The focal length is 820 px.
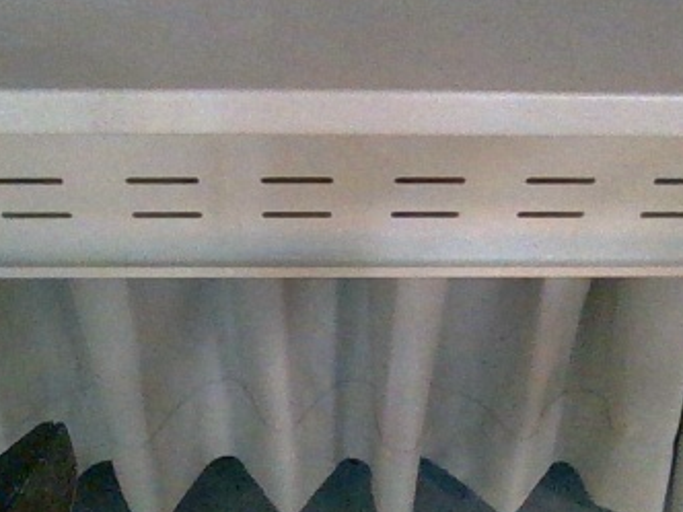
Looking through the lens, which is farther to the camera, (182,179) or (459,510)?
(459,510)

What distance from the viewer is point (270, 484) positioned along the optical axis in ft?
2.512

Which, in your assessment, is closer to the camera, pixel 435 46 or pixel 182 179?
pixel 435 46

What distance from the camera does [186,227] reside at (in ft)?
1.799

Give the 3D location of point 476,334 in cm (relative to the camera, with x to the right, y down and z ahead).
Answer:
(12.0, 7.0, 74.0)

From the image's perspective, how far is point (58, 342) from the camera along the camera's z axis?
0.722 m

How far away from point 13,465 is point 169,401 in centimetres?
65.1

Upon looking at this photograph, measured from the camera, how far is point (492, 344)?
2.414 feet

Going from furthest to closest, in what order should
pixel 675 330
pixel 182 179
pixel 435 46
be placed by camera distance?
pixel 675 330
pixel 182 179
pixel 435 46

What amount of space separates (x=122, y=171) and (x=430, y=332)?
0.974 feet

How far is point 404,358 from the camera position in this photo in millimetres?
689

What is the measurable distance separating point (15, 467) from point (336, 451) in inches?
28.05

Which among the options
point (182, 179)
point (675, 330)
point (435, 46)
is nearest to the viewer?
point (435, 46)

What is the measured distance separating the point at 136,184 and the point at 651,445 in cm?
49.9

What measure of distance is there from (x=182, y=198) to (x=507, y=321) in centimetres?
32.1

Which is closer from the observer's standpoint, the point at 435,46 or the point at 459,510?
the point at 435,46

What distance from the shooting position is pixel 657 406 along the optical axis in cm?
70.9

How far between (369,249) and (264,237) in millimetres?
73

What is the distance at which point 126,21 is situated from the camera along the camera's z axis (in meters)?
0.424

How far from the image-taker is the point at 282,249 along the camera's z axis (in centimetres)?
56.7

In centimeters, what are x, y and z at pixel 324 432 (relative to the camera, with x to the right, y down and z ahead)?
(-1.6, 16.2, 75.2)

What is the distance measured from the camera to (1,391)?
693 millimetres

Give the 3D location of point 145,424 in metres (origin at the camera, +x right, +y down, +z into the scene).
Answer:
(-0.169, 0.145, 0.701)
